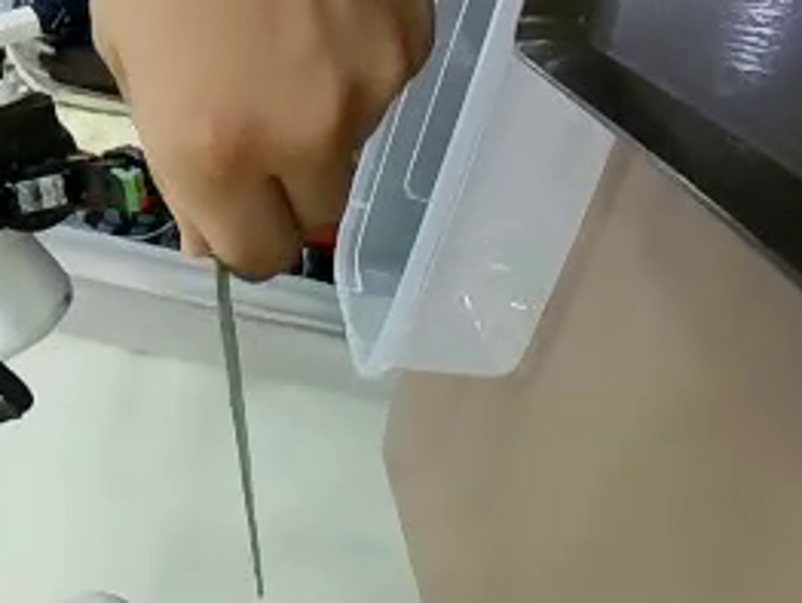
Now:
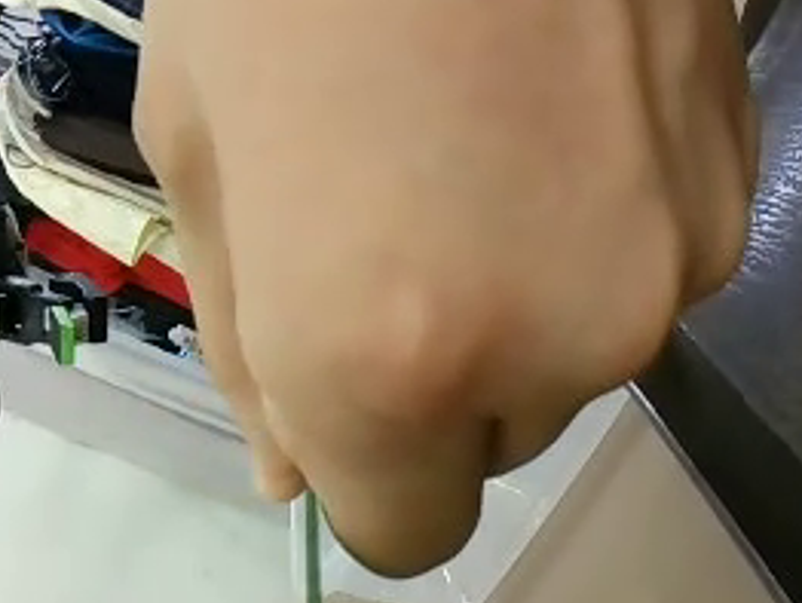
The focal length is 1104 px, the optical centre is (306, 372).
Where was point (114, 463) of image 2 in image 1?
[174, 364]
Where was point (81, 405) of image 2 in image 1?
[134, 318]
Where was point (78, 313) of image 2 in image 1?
[134, 171]
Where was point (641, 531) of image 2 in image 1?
[635, 252]
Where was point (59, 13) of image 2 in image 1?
out of view
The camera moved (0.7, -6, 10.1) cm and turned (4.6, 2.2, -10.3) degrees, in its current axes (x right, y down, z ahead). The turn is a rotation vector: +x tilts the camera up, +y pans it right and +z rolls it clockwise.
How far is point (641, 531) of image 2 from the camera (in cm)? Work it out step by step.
In image 1: (635, 252)
Lens distortion: too large to triangulate
Depth ≈ 48.9 cm
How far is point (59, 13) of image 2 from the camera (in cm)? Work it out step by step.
In image 1: out of view, so can't triangulate
Depth ≈ 173.7 cm
